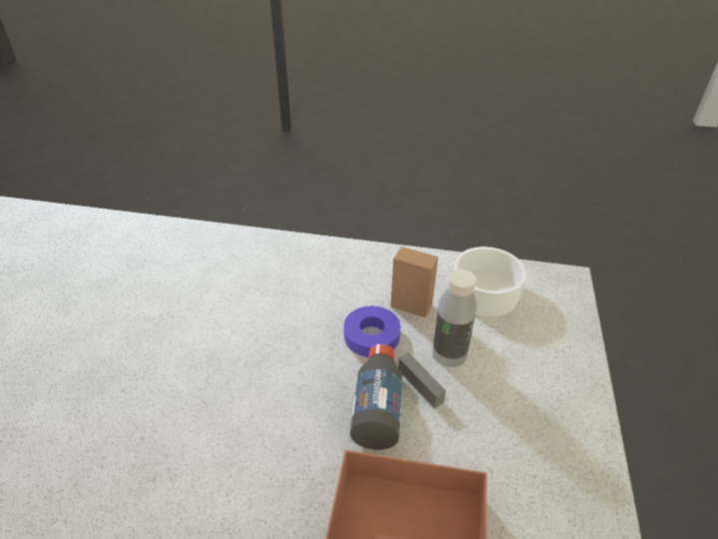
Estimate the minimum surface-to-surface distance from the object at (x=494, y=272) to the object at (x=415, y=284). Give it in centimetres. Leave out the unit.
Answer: 3
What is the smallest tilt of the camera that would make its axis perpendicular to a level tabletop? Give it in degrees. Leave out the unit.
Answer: 49
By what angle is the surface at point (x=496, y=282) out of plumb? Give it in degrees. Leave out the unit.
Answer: 90
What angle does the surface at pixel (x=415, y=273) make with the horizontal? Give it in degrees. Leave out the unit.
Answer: 90
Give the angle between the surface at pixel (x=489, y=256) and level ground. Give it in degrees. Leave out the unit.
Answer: 89
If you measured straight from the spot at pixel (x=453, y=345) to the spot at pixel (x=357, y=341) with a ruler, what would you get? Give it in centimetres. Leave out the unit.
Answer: 11
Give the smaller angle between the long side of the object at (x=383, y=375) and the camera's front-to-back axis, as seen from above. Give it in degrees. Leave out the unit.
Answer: 6
